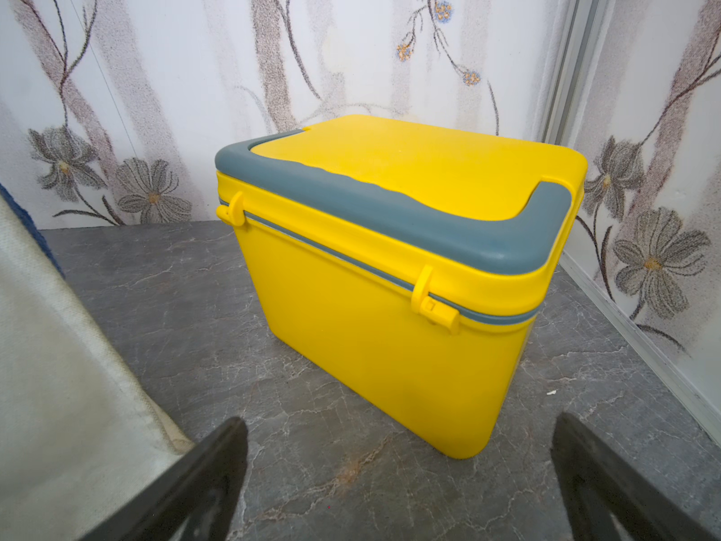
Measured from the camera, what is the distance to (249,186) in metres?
0.194

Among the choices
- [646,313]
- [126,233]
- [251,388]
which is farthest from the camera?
[126,233]

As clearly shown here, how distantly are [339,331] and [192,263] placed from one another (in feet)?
0.925

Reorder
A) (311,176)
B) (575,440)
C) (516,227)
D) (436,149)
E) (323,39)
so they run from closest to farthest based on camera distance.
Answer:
(575,440)
(516,227)
(311,176)
(436,149)
(323,39)

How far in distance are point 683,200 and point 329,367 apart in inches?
13.96

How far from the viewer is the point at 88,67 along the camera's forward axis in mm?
413

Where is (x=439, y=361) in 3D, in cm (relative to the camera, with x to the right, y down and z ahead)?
(4.2, 4.4, 15.5)

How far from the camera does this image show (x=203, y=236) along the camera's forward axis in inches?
18.05

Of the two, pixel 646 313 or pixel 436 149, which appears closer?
pixel 436 149

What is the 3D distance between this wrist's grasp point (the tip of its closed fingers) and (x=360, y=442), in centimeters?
13.5

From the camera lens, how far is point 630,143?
1.000 ft

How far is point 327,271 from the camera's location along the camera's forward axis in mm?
182

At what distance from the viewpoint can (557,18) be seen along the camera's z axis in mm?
359

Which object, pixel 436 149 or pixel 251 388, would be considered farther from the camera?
pixel 251 388

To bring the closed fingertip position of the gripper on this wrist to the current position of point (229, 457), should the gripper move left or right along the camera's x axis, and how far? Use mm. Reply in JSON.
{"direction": "left", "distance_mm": 49}

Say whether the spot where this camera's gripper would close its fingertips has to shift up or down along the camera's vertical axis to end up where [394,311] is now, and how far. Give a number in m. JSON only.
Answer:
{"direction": "up", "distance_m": 0.028}

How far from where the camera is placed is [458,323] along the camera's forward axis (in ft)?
0.431

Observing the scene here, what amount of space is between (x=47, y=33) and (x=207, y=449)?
541 millimetres

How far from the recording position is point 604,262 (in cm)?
35.6

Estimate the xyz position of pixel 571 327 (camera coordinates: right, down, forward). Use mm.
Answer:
(203, 51, 272)

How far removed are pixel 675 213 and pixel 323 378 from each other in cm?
36.1

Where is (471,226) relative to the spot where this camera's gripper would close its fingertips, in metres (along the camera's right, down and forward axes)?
(0.034, -0.065, 0.024)

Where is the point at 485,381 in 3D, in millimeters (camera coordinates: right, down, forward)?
(64, 52, 148)

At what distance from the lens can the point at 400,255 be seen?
138mm

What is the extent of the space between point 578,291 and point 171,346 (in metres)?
0.411

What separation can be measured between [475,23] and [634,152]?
24.3cm

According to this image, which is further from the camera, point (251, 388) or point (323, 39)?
point (323, 39)
